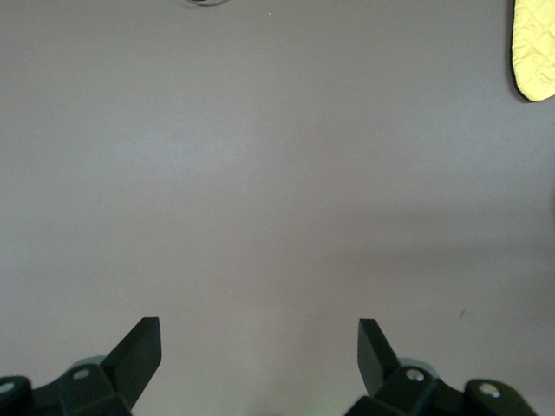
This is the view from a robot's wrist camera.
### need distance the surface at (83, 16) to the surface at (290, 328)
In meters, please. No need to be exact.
0.73

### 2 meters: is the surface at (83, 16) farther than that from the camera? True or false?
false

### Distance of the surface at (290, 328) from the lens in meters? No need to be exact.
0.68

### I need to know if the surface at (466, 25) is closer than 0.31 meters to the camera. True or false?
false

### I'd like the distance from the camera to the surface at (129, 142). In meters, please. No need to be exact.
0.66

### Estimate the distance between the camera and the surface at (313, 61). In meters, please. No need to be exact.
0.62

